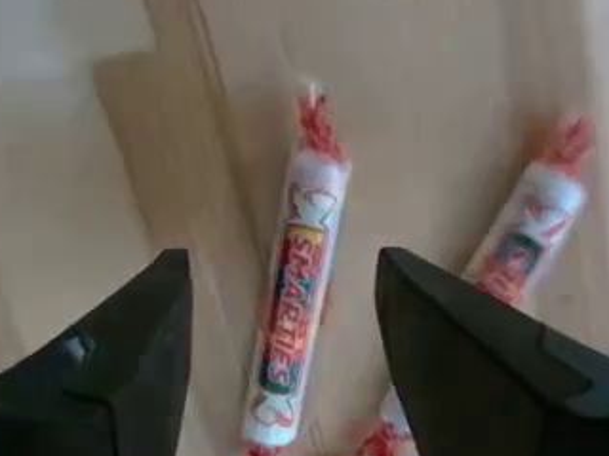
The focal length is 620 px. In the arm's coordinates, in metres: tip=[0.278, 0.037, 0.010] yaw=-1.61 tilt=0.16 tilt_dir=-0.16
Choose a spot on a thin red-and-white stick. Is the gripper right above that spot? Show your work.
Thin red-and-white stick: pixel (288, 291)
Going straight down, the gripper lands at: (294, 258)
Gap right in the image ≈ -0.002 m
Gap up in the image ≈ -0.007 m
Image right, in the arm's axes = (cos(yaw), sin(yaw)) = (cos(-1.61), sin(-1.61)) = (-0.039, -0.999)
Image up, in the arm's axes = (-sin(yaw), cos(yaw)) = (0.999, -0.039)
Move = gap right × image right + gap up × image up = -0.002 × (-0.039, -0.999) + (-0.007) × (0.999, -0.039) = (-0.007, 0.002) m
Goal = tip + move = (0.278, 0.037) + (-0.007, 0.002) = (0.271, 0.039) m
Distance to move = √((-0.007)² + 0.002²) = 0.007 m
Lined up (within 0.02 m)? 0.007 < 0.02, so yes
